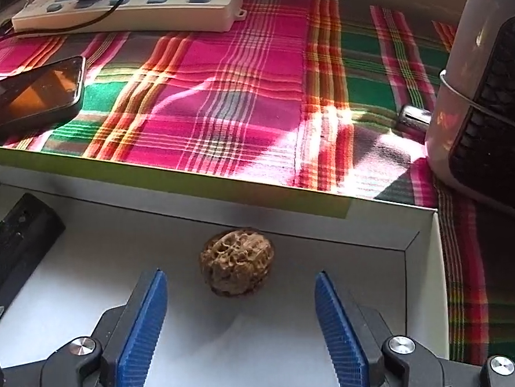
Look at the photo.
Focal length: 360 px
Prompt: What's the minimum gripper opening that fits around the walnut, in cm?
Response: Something like 2.8 centimeters.

